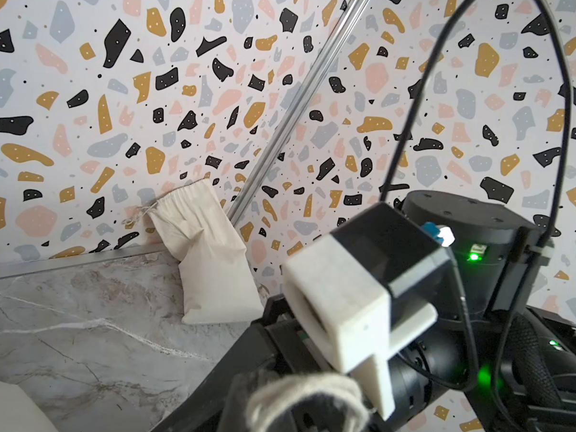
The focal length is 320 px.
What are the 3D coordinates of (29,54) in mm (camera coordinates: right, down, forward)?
(-291, -170, 331)

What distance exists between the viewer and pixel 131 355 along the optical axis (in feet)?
1.496

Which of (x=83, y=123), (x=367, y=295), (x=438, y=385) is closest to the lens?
(x=367, y=295)

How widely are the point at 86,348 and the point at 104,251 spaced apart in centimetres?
21.9

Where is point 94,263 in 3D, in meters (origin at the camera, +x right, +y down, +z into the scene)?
(-0.343, 0.079, 0.540)

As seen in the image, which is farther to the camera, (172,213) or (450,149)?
(450,149)

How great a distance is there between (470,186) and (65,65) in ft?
2.413

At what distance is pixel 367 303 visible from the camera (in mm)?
99

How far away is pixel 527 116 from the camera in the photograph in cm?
65.9

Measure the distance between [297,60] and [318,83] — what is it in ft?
0.316

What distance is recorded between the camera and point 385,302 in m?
0.100

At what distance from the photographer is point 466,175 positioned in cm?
70.2

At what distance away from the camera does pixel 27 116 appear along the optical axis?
1.198 ft

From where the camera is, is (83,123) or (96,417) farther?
(83,123)

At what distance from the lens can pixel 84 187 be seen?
1.598 feet

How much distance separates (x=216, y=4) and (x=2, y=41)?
0.946ft

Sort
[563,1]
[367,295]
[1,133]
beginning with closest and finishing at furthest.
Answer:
1. [367,295]
2. [1,133]
3. [563,1]

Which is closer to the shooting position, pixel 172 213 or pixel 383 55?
pixel 172 213

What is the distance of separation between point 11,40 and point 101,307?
35.5 centimetres

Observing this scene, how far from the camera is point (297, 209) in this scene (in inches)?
33.36

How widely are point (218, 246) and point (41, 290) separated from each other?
0.304 m

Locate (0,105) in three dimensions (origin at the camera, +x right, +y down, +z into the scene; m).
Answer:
(-0.330, -0.119, 0.336)

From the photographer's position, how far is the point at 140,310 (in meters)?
0.527
